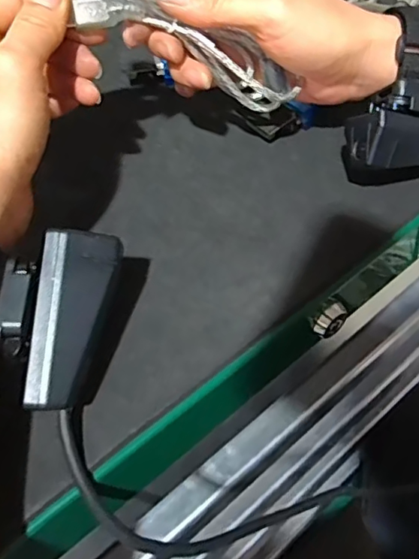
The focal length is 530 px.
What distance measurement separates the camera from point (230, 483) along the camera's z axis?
0.377 metres

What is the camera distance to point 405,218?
28.6cm

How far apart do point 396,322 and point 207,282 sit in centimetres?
21.9

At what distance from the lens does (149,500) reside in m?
0.283

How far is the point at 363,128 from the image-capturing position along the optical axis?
10.53 inches

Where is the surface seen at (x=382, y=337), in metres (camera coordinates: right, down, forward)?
(0.140, 0.042, 0.424)

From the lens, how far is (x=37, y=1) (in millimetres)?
235

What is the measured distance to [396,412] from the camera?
2.138 feet

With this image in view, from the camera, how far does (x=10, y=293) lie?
218mm

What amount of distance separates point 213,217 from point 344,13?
0.129 m

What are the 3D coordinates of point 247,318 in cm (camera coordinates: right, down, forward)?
(2.0, 1.5, 25.8)

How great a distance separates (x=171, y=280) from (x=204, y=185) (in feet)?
0.224

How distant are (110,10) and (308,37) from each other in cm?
9.9

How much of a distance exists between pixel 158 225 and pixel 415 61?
167mm

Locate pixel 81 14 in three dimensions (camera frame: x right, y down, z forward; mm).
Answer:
(-61, -130, 249)

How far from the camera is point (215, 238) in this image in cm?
28.8

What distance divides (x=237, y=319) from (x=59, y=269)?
0.084m

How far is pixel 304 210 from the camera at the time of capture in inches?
11.53
